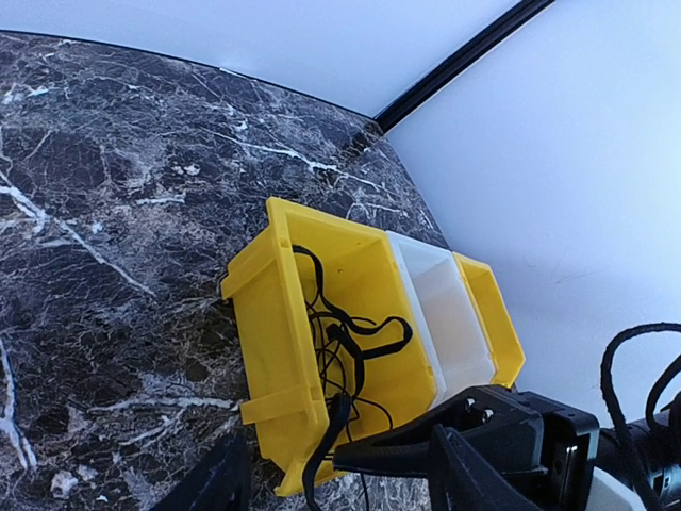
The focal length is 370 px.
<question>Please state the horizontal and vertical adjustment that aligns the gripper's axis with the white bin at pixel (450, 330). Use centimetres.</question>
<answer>Right 12 cm and down 13 cm</answer>
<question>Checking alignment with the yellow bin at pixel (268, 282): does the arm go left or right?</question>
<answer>Left</answer>
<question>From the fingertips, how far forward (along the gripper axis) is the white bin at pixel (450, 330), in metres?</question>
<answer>~0.24 m</answer>
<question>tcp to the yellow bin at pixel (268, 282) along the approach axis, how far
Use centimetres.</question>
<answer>~13 cm</answer>
